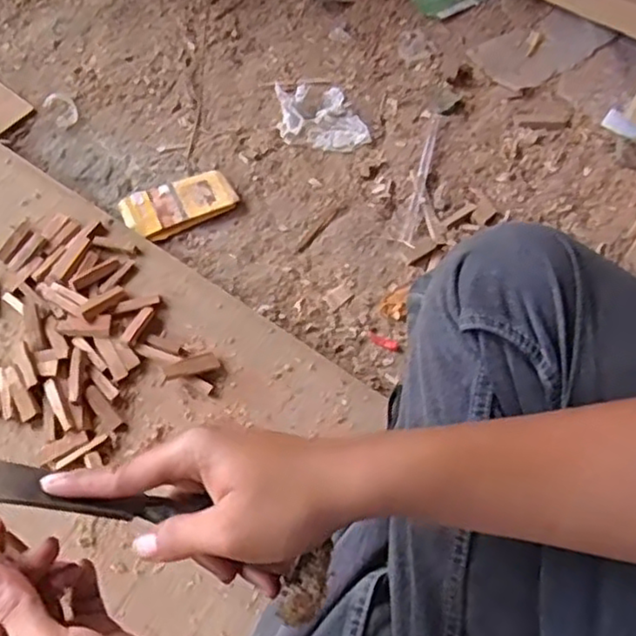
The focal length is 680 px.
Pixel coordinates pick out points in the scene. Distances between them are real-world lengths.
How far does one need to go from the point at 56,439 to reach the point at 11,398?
57mm

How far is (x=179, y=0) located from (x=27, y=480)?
0.740 meters

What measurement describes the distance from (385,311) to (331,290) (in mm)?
61

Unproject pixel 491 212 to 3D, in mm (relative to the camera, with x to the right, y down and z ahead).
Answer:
(196, -121, 777)

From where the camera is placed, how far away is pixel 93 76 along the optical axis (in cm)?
83.9

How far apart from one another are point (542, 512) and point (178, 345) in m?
0.383

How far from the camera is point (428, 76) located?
85.4 cm

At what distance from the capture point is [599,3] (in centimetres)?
86.6

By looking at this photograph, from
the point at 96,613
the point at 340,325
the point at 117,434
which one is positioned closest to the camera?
the point at 96,613

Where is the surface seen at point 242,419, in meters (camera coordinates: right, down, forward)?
(-0.069, 0.090, 0.628)

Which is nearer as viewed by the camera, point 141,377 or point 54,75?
point 141,377

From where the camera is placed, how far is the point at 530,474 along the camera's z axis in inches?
14.17

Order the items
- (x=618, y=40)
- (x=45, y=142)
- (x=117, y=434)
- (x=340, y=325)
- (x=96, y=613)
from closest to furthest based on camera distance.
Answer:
(x=96, y=613) → (x=117, y=434) → (x=340, y=325) → (x=45, y=142) → (x=618, y=40)

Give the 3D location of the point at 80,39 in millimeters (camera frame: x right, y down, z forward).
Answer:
(-314, -368, 863)

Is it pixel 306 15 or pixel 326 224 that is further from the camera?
pixel 306 15

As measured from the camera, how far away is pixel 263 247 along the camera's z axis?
0.744 meters

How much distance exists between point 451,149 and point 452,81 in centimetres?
10.3

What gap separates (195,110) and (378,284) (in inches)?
12.59

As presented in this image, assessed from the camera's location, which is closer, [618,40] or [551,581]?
[551,581]

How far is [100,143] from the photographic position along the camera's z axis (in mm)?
799

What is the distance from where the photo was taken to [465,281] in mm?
445

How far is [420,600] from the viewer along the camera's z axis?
0.445m

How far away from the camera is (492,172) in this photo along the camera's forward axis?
812 millimetres
